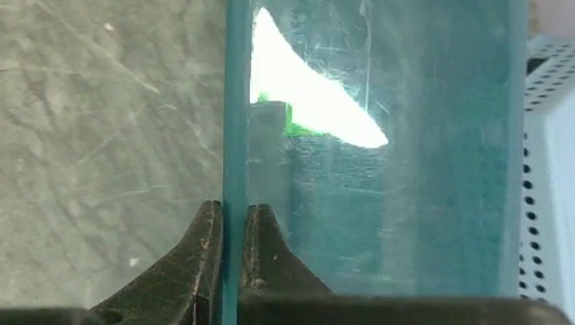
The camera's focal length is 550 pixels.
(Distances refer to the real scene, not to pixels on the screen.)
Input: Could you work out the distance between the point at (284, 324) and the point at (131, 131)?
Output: 296 millimeters.
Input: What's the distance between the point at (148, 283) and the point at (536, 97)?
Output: 446 millimeters.
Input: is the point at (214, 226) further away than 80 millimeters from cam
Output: Yep.
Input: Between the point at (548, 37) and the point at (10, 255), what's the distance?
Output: 555 millimeters.
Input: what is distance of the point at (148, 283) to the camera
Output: 89 millimeters.
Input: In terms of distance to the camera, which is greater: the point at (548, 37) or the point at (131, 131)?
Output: The point at (548, 37).
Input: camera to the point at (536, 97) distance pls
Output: 465 millimeters.
